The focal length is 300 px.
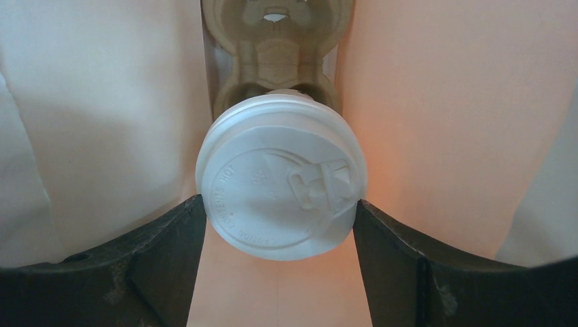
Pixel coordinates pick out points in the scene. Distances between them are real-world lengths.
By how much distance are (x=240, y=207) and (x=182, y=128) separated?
2.24 inches

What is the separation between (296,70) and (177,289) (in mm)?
137

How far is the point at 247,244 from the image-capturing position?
152 mm

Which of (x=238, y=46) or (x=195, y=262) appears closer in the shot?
(x=195, y=262)

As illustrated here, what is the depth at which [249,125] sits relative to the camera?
126mm

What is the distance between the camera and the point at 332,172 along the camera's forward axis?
5.23 inches

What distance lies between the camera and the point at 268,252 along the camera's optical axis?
154mm

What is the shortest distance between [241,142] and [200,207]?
0.119 ft

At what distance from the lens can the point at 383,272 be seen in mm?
102

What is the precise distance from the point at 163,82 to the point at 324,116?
8.4cm

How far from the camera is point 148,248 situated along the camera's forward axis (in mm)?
84

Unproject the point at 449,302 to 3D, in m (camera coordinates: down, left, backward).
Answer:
(0.029, -0.035, -0.062)

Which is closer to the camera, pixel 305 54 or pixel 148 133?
pixel 148 133

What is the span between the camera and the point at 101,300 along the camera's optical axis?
0.063 m

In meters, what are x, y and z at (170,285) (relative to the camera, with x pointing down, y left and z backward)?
(0.040, 0.039, -0.099)

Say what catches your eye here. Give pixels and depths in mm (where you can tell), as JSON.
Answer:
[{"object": "pulp carrier", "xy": [272, 48]}, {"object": "lidded coffee cup", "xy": [272, 177], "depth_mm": 133}]

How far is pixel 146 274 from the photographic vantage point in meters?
0.083

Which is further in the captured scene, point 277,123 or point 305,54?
point 305,54
